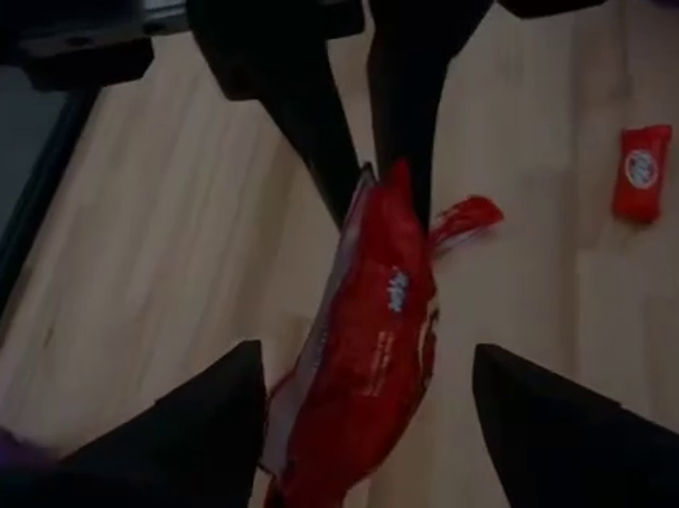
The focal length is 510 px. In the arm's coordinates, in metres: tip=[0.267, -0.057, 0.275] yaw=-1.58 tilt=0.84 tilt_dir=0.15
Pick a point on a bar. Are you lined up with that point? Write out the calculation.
Bar: at (362, 353)
Spot straight below the gripper: (378, 373)
Error right in the picture: about -0.003 m
Error up in the picture: about 0.005 m
Picture right, in the arm's axes = (cos(yaw), sin(yaw)) = (cos(-1.58), sin(-1.58)) = (-0.009, -1.000)
Picture up, in the arm's axes = (-sin(yaw), cos(yaw)) = (1.000, -0.009)
Move = error right * picture right + error up * picture up = -0.003 * (-0.009, -1.000) + 0.005 * (1.000, -0.009) = (0.005, 0.003) m
Target = tip + move = (0.267, -0.057) + (0.005, 0.003) = (0.272, -0.054) m
Length of the move = sqrt(0.005^2 + 0.003^2) = 0.006 m
Lined up (within 0.02 m)? 0.006 < 0.02, so yes
